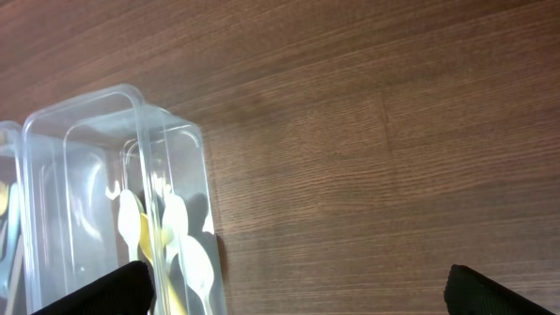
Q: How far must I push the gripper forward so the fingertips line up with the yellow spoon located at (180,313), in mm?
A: approx. 149 mm
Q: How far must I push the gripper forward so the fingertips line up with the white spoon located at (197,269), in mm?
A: approx. 163 mm
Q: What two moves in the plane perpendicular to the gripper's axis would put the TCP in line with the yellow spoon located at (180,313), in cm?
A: 12.2 cm left, 19.8 cm down
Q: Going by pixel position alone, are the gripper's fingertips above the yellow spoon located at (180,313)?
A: yes
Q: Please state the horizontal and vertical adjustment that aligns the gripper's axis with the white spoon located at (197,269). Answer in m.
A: 0.102 m left, 0.150 m down
